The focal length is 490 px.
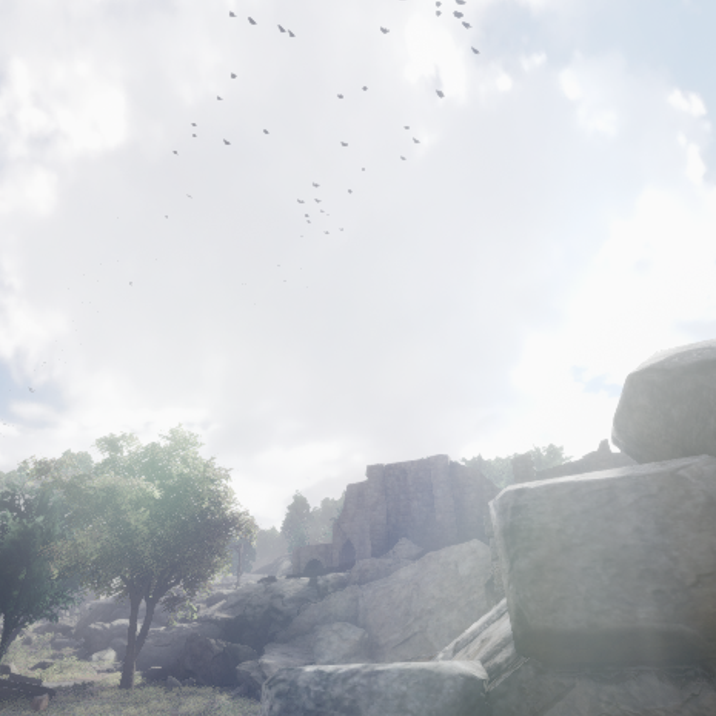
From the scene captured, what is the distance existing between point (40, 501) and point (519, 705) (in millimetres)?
47739

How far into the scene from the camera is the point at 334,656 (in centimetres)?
2451

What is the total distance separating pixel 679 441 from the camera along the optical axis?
1.39m

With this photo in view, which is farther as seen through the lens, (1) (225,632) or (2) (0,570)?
(1) (225,632)

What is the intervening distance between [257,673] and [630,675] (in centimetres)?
2755

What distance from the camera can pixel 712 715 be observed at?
1.06m

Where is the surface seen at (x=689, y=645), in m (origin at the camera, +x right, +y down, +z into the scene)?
(0.76, 0.67, 1.10)

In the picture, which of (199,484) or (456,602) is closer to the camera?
(456,602)

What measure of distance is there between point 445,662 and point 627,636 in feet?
1.53

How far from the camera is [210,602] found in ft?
124

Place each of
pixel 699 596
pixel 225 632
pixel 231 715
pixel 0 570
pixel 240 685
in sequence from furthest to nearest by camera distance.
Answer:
pixel 225 632, pixel 0 570, pixel 240 685, pixel 231 715, pixel 699 596

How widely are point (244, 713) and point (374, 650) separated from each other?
8.13m

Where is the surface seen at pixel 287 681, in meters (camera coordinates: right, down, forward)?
(-0.21, 0.98, 1.43)

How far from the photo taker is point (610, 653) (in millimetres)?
1164

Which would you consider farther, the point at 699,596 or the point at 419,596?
the point at 419,596

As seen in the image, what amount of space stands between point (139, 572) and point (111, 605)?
88.5ft

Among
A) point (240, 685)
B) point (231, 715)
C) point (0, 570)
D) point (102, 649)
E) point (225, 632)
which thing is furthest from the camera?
point (102, 649)

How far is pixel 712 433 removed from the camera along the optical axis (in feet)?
4.43

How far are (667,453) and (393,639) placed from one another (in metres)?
27.1

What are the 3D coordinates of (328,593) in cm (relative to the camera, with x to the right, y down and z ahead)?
(-184, 1485, 2997)

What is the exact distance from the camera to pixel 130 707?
61.1 feet

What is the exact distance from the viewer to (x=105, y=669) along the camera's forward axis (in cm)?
3032

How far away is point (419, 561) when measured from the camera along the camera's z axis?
1089 inches
